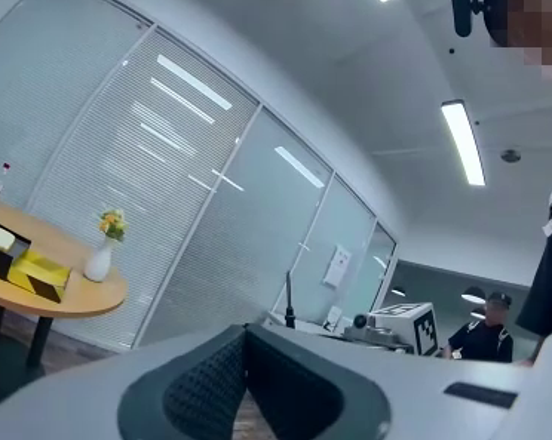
measured depth of the surface at [61, 205]:
3 feet
measured distance the surface at [401, 184] to the surface at [245, 46]:
10 feet
shallower of the surface at [245, 46] and the surface at [101, 205]:
The surface at [101, 205]
the surface at [85, 347] camera distance:
4 feet
farther target (the surface at [193, 163], the surface at [401, 184]):
The surface at [401, 184]
the surface at [181, 227] depth value:
5 feet
